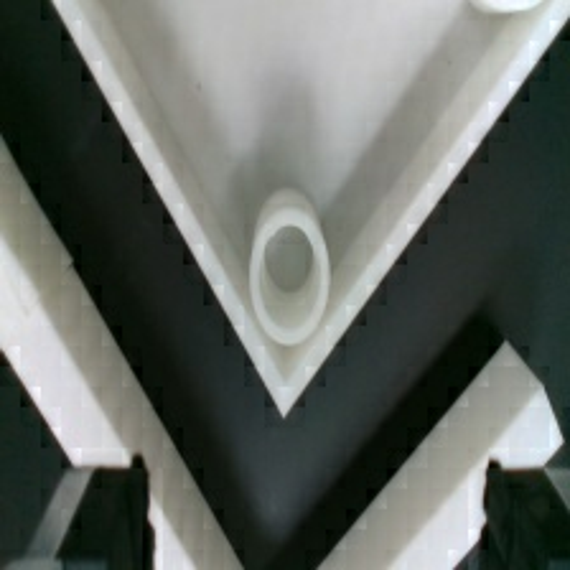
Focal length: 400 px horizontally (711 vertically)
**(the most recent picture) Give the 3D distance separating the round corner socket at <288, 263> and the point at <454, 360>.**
3 inches

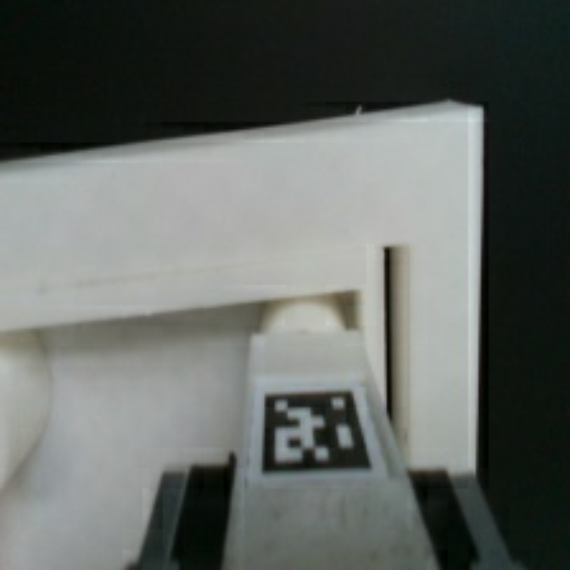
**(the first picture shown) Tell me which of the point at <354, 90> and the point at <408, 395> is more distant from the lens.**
the point at <408, 395>

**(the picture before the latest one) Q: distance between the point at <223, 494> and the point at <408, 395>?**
4 inches

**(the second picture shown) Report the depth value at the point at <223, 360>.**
6 inches

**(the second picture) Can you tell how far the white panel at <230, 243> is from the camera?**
5 inches

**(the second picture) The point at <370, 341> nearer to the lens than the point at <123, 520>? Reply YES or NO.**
YES

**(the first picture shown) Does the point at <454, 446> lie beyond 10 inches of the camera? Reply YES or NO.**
NO

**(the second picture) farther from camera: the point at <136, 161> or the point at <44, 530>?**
the point at <44, 530>

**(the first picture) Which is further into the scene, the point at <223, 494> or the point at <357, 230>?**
the point at <223, 494>

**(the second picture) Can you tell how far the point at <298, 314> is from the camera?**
5 inches

